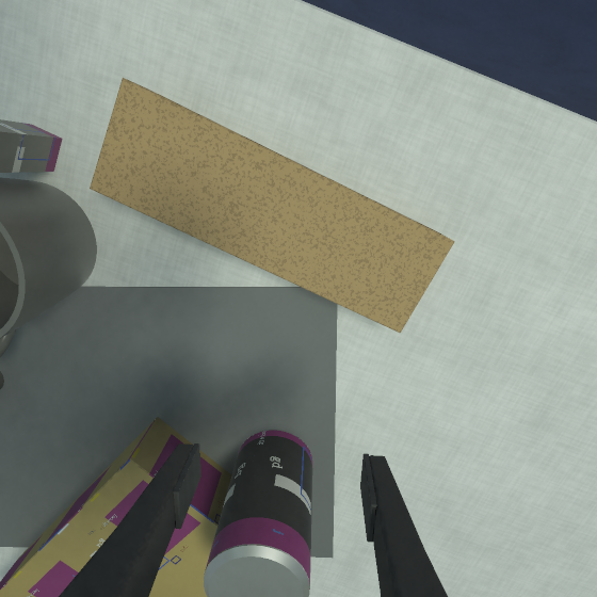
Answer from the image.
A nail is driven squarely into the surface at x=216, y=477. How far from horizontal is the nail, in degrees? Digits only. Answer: 0
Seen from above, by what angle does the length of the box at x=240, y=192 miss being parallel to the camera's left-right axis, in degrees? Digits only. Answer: 25
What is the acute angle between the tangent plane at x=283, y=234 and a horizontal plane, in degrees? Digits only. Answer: 0
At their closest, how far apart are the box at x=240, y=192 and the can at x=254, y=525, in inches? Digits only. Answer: 5.1
